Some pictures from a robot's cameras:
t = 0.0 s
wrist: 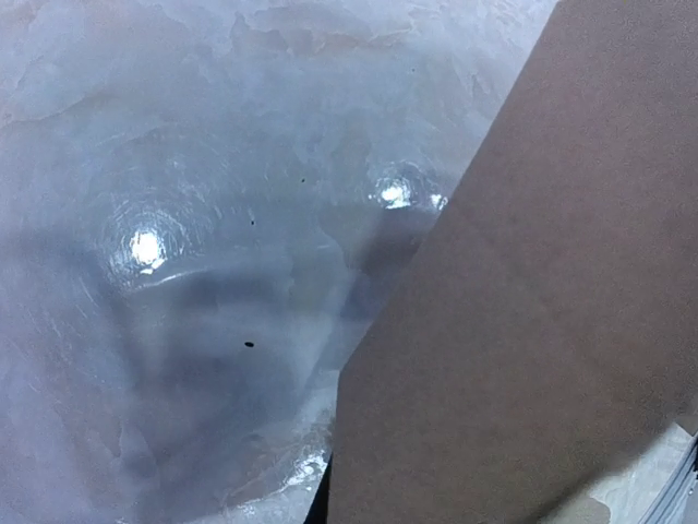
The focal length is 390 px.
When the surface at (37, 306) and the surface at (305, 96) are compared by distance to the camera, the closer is the surface at (37, 306).
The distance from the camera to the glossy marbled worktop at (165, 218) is 4.2 in.
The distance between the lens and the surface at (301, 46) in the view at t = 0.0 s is 5.1 in.
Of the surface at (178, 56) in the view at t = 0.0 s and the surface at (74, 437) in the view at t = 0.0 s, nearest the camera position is the surface at (74, 437) in the view at t = 0.0 s.
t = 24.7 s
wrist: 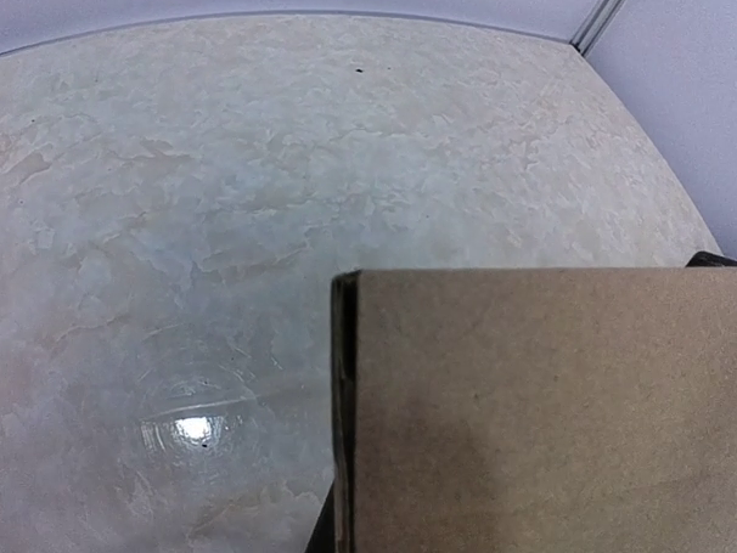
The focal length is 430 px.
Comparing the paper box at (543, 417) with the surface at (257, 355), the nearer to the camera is the paper box at (543, 417).
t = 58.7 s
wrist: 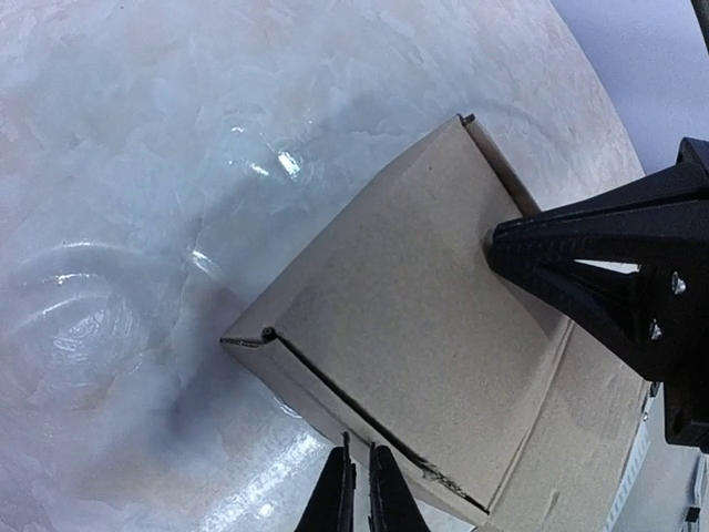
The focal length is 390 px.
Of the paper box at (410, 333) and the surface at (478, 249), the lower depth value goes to the paper box at (410, 333).
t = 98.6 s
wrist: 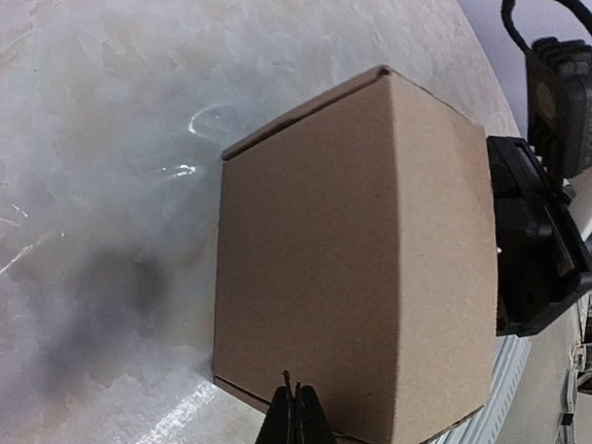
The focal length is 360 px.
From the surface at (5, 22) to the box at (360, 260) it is 7.2 in.
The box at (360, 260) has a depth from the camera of 4.0 in.
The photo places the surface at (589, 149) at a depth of 4.3 in.
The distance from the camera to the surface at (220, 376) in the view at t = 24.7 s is 9.4 in.
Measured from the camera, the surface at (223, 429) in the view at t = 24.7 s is 8.9 in away.
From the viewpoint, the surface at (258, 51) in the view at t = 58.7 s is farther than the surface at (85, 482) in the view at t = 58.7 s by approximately 2.4 in.
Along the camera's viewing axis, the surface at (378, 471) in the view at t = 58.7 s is 3.1 in out.
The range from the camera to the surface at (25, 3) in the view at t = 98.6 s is 4.6 in.
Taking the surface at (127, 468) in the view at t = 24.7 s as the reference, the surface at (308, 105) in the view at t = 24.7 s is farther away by 6.5 in.
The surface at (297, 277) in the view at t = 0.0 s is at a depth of 4.8 in.
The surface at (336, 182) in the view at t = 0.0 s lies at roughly 5.1 in from the camera.
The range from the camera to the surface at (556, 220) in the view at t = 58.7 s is 4.3 in.
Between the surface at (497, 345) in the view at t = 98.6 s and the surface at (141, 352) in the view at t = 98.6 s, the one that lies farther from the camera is the surface at (497, 345) in the view at t = 98.6 s.
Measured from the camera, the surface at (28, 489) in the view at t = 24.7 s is 6.8 in away.
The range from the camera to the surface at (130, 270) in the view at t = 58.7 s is 4.9 in.
